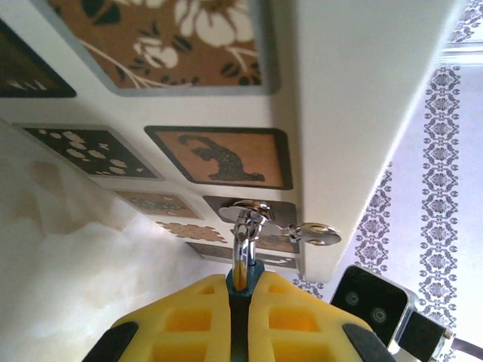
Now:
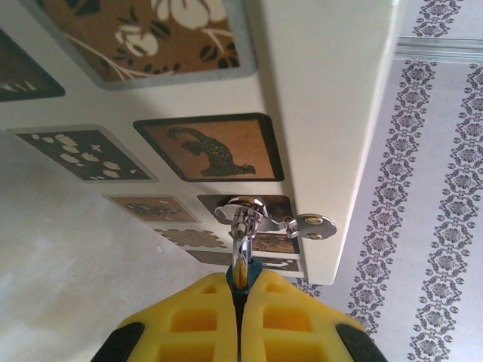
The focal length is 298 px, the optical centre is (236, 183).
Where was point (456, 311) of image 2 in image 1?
[454, 308]
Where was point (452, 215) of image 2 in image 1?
[435, 213]
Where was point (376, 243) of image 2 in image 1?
[368, 252]
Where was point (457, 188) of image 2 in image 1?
[435, 187]
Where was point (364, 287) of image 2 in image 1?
hidden
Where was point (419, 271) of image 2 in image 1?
[414, 274]
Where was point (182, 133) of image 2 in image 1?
moved
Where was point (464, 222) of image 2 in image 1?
[447, 218]
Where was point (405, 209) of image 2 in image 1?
[390, 213]
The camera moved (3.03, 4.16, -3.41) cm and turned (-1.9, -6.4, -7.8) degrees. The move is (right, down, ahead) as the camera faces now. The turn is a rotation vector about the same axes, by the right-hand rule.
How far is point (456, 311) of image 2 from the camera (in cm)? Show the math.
In image 1: (454, 308)
Lens distortion: small
Without the rotation = (454, 308) rotated by (1.9, 6.4, 7.8) degrees = (485, 340)
Disparity in x = 485 − 456 = 29 px
Pixels from centre = 485 − 236 = 249 px
Depth = (focal length × move right − pixels from centre × move ahead) / disparity = (298 × 3.03 − 249 × (-3.41)) / 29 = (902.94 − (-849.09)) / 29 = 1752.03 / 29 = 60.4 cm
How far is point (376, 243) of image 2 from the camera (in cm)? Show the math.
In image 1: (368, 252)
Lens distortion: small
Without the rotation = (368, 252) rotated by (1.9, 6.4, 7.8) degrees = (398, 266)
Disparity in y = 266 − 243 = 23 px
Pixels from centre = 266 − 183 = 83 px
Depth = (focal length × move down − pixels from centre × move ahead) / disparity = (298 × 4.16 − 83 × (-3.41)) / 23 = (1239.68 − (-283.03)) / 23 = 1522.71 / 23 = 66.2 cm
